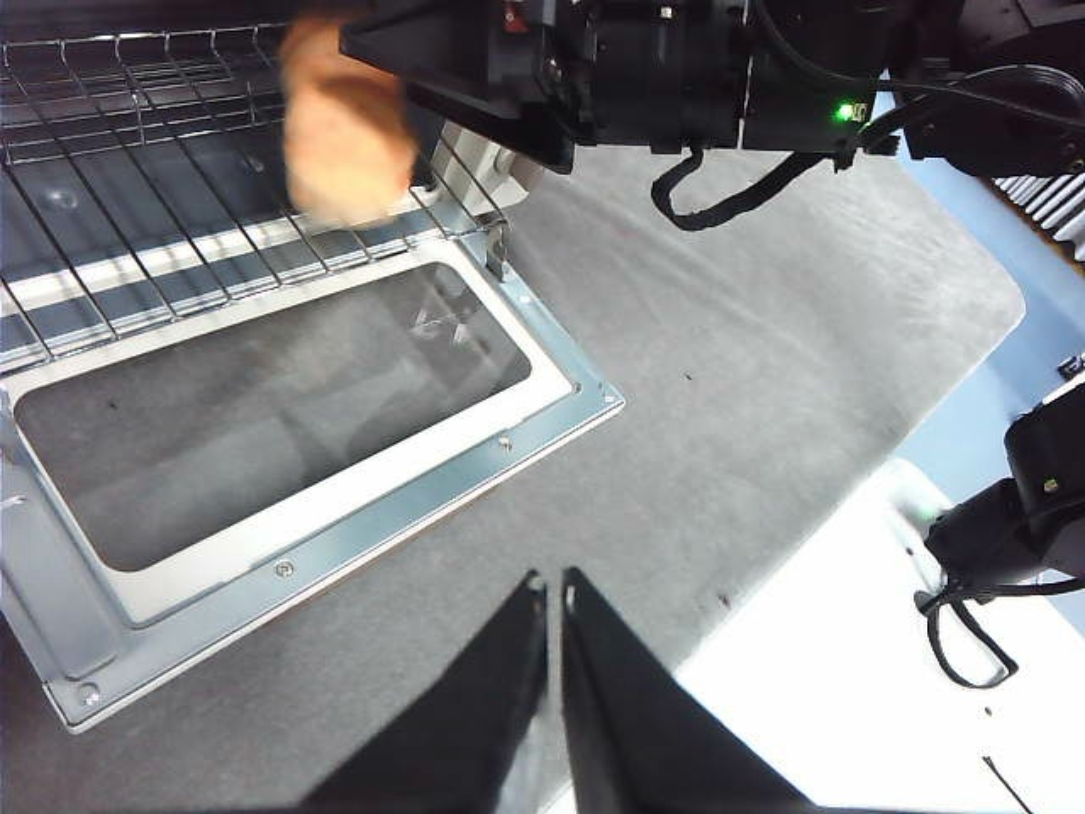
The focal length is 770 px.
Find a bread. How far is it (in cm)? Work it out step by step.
Location: (348, 128)
Endpoints: (284, 122), (405, 108)
Size in the image = √((405 - 284)² + (122 - 108)²) = 122 px
True size ≈ 4.8 cm
Depth = focal length × true size / size in the image = 770 × 4.8 / 122 = 30.3 cm
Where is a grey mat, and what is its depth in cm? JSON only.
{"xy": [763, 390], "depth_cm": 56.4}
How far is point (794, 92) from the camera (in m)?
0.263
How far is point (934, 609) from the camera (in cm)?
50.5
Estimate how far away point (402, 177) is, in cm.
32.7
